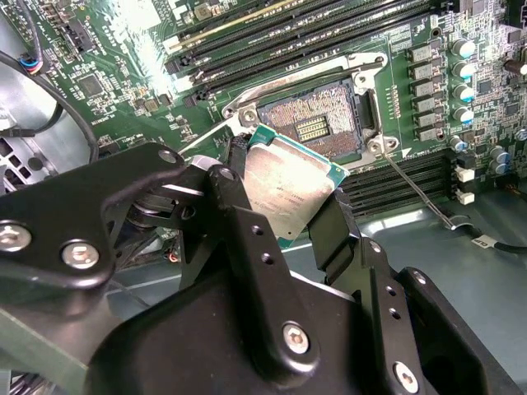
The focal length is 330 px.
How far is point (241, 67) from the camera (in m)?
0.189
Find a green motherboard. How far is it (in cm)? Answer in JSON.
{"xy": [108, 66], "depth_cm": 19.2}
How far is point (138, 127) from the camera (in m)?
0.214
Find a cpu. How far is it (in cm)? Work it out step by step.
Pixel: (286, 183)
Edges: (247, 152), (317, 210)
Apparent size = √((317 - 247)² + (210 - 152)²) = 91 px
Actual size ≈ 4.3 cm
Depth = focal length · actual size / apparent size = 330 · 4.3 / 91 = 15.6 cm
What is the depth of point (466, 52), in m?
0.179
